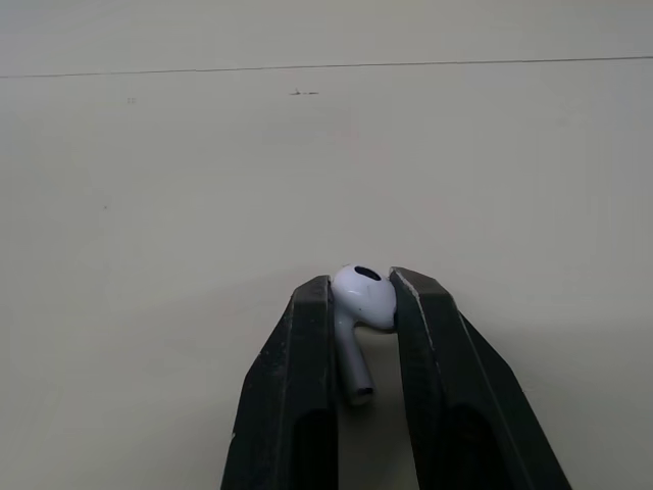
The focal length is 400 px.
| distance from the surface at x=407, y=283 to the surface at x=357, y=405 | 29 millimetres |
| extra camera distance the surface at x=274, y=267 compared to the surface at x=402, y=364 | 33 millimetres |
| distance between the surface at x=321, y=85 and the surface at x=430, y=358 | 154 millimetres |
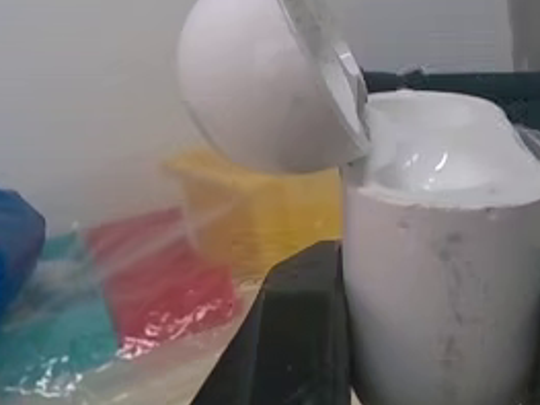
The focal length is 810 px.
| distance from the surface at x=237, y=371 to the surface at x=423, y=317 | 18 millimetres |
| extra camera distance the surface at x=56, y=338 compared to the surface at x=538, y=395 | 379 millimetres |
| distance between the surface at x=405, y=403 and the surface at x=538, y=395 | 13 millimetres |
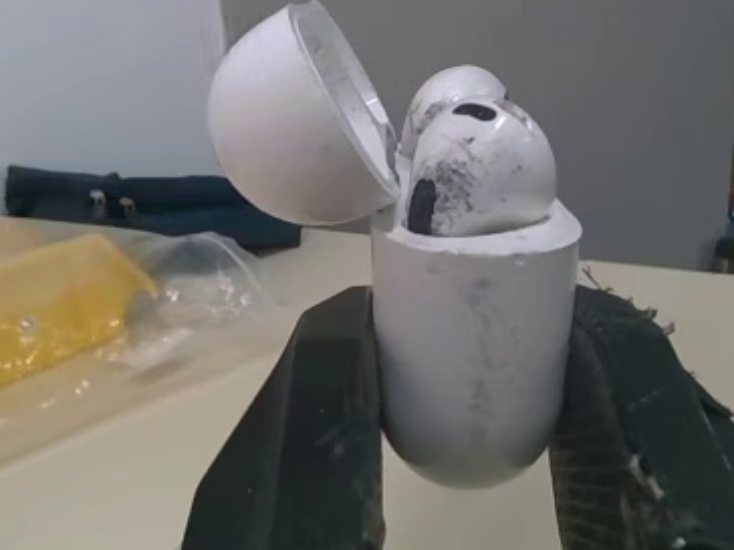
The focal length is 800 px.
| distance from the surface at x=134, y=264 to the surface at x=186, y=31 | 387 millimetres |
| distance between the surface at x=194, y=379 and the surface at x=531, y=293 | 438 millimetres |
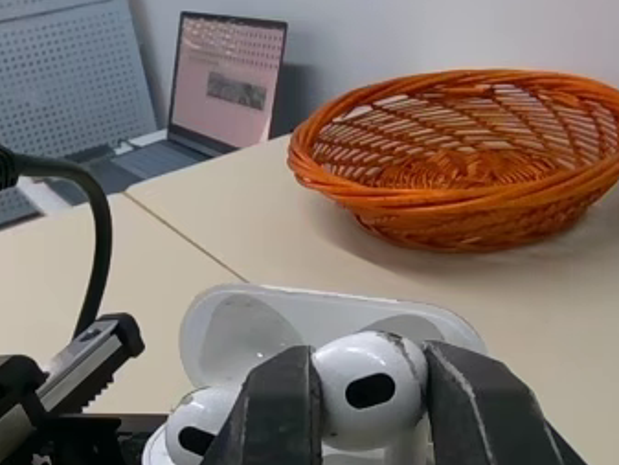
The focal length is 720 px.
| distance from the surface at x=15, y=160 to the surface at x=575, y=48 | 620 millimetres |
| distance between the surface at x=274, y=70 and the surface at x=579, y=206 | 583 millimetres |
